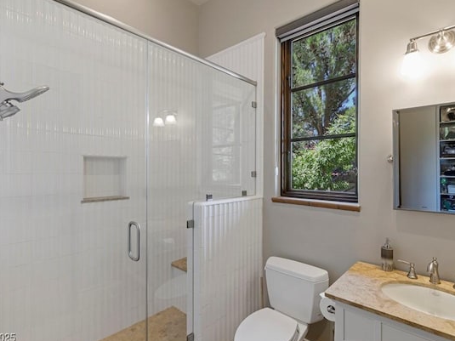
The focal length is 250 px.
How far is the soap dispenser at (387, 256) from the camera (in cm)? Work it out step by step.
Edge pixels: (386, 238), (387, 271)
Actual size ≈ 18.9 cm
Size in the image = √((387 − 386)² + (271 − 238)²) = 33 px
Depth = focal length × actual size ÷ size in the image = 250 × 18.9 ÷ 33 = 143.2 cm
